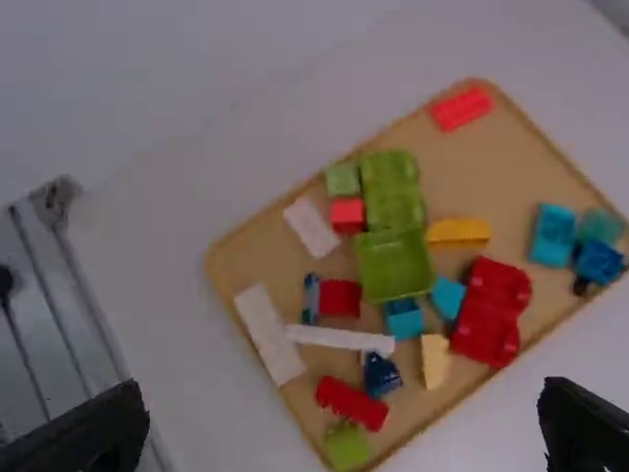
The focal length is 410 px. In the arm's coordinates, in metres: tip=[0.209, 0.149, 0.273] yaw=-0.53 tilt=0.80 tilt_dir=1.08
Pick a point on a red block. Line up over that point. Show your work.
Red block: at (353, 402)
Where the gripper would land: (358, 400)
Offset right in the picture ≈ -0.004 m
Offset up in the picture ≈ -0.001 m
Picture right, in the arm's axes = (cos(yaw), sin(yaw)) = (cos(-0.53), sin(-0.53)) = (0.863, -0.506)
Picture up, in the arm's axes = (-sin(yaw), cos(yaw)) = (0.506, 0.863)
Move = offset right · picture right + offset up · picture up = -0.004 · (0.863, -0.506) + (-0.001) · (0.506, 0.863) = (-0.004, 0.001) m
Target = tip + move = (0.209, 0.149) + (-0.004, 0.001) = (0.205, 0.150) m
Length of the move = √((-0.004)² + 0.001²) = 0.004 m
Already lined up (within 0.02 m)? 0.004 < 0.02, so yes
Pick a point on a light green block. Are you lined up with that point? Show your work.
Light green block: at (346, 447)
Where the gripper would land: (358, 400)
Offset right in the picture ≈ -0.011 m
Offset up in the picture ≈ -0.038 m
Picture right, in the arm's axes = (cos(yaw), sin(yaw)) = (cos(-0.53), sin(-0.53)) = (0.863, -0.506)
Picture up, in the arm's axes = (-sin(yaw), cos(yaw)) = (0.506, 0.863)
Move = offset right · picture right + offset up · picture up = -0.011 · (0.863, -0.506) + (-0.038) · (0.506, 0.863) = (-0.029, -0.027) m
Target = tip + move = (0.209, 0.149) + (-0.029, -0.027) = (0.180, 0.122) m
Length of the move = √((-0.029)² + (-0.027)²) = 0.040 m
Lined up (within 0.02 m)? 0.040 ≥ 0.02, so no
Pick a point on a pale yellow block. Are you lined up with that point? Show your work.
Pale yellow block: at (436, 361)
Where the gripper would land: (358, 400)
Offset right in the picture ≈ 0.071 m
Offset up in the picture ≈ 0.033 m
Picture right, in the arm's axes = (cos(yaw), sin(yaw)) = (cos(-0.53), sin(-0.53)) = (0.863, -0.506)
Picture up, in the arm's axes = (-sin(yaw), cos(yaw)) = (0.506, 0.863)
Move = offset right · picture right + offset up · picture up = 0.071 · (0.863, -0.506) + 0.033 · (0.506, 0.863) = (0.078, -0.007) m
Target = tip + move = (0.209, 0.149) + (0.078, -0.007) = (0.287, 0.142) m
Length of the move = √(0.078² + (-0.007)²) = 0.078 m
Lined up (within 0.02 m)? 0.078 ≥ 0.02, so no
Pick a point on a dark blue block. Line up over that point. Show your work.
Dark blue block: at (382, 376)
Where the gripper would land: (358, 400)
Offset right in the picture ≈ 0.022 m
Offset up in the picture ≈ 0.020 m
Picture right, in the arm's axes = (cos(yaw), sin(yaw)) = (cos(-0.53), sin(-0.53)) = (0.863, -0.506)
Picture up, in the arm's axes = (-sin(yaw), cos(yaw)) = (0.506, 0.863)
Move = offset right · picture right + offset up · picture up = 0.022 · (0.863, -0.506) + 0.020 · (0.506, 0.863) = (0.029, 0.006) m
Target = tip + move = (0.209, 0.149) + (0.029, 0.006) = (0.238, 0.155) m
Length of the move = √(0.029² + 0.006²) = 0.030 m
Already lined up (within 0.02 m)? 0.030 ≥ 0.02, so no
